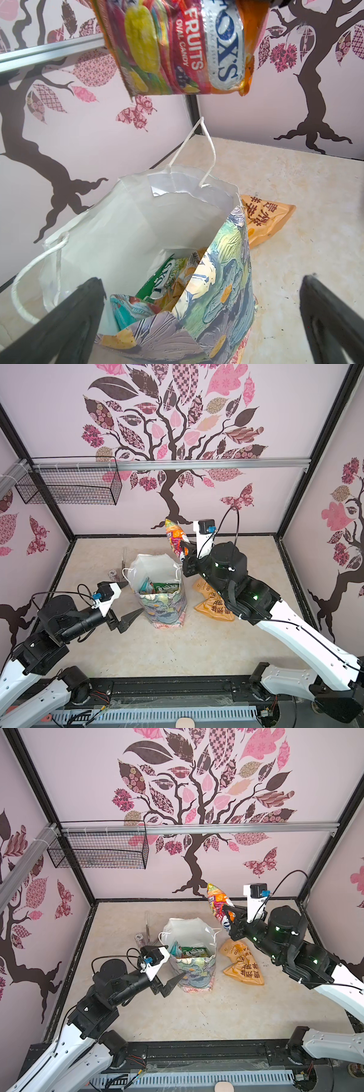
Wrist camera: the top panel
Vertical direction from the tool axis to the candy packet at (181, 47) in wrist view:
Up.
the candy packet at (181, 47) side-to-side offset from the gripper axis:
0.5 inches left.
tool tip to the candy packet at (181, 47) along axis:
5.5 inches.
